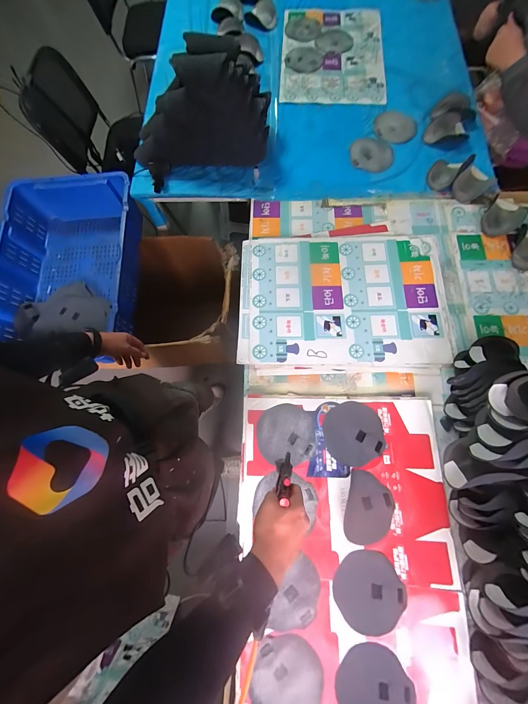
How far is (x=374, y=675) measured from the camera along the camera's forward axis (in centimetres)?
60.3

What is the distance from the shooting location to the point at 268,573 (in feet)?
1.294

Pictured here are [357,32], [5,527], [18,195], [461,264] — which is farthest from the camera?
[357,32]

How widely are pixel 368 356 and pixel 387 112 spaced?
963 millimetres

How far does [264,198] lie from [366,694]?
1.267 meters

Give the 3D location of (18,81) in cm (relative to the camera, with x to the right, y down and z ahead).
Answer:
(-112.7, -124.1, 111.2)

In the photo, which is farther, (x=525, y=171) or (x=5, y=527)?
(x=525, y=171)

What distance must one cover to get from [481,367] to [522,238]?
0.479m

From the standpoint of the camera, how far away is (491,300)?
0.808m

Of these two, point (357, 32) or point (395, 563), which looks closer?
point (395, 563)

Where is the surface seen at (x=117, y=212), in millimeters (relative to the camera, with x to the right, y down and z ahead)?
(-585, -559, 1011)

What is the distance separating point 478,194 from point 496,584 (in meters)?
1.032

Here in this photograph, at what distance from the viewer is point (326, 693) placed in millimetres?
602

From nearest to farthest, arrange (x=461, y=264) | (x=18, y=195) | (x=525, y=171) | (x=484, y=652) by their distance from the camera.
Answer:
(x=484, y=652)
(x=461, y=264)
(x=18, y=195)
(x=525, y=171)

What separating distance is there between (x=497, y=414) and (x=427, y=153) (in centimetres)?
92.5

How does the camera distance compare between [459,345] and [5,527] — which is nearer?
[5,527]

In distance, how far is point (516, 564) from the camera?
1.822 ft

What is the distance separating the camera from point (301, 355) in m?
0.742

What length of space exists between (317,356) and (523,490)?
18.84 inches

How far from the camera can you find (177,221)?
5.133 feet

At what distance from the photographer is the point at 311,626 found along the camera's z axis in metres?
0.615

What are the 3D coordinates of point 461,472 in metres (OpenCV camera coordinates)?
(0.415, 0.251, 0.610)

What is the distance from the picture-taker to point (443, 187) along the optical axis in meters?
0.887
